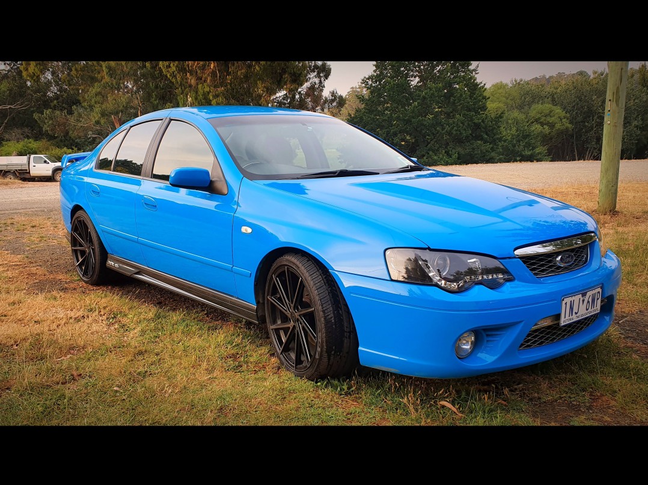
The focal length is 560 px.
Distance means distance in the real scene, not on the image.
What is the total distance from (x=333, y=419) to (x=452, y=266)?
957mm

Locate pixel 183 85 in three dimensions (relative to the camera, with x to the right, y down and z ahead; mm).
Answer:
(-5216, -5817, 20781)

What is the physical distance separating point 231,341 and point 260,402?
940 millimetres

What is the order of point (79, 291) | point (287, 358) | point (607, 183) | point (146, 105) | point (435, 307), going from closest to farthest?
point (435, 307), point (287, 358), point (79, 291), point (607, 183), point (146, 105)

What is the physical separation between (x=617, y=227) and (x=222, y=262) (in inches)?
244

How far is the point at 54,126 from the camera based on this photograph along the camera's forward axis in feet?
132

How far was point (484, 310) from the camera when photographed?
2.55 m

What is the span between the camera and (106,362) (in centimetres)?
350

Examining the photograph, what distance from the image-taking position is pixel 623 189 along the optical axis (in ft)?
42.4

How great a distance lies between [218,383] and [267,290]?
0.60 m

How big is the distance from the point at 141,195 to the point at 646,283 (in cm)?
433

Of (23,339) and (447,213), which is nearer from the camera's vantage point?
(447,213)

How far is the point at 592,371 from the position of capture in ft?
10.7

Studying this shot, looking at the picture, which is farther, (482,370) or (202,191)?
(202,191)

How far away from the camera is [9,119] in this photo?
43.5 metres

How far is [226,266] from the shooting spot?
3537 millimetres

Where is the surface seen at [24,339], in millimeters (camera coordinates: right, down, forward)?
(-2086, 676, 3910)

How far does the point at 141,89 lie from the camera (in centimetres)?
3328

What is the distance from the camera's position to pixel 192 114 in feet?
13.6

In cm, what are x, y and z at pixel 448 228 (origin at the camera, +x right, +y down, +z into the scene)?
(61, -7, 274)

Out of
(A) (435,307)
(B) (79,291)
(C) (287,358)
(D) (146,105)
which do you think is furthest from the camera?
(D) (146,105)

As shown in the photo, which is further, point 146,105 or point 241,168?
point 146,105

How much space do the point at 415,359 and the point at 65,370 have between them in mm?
2139
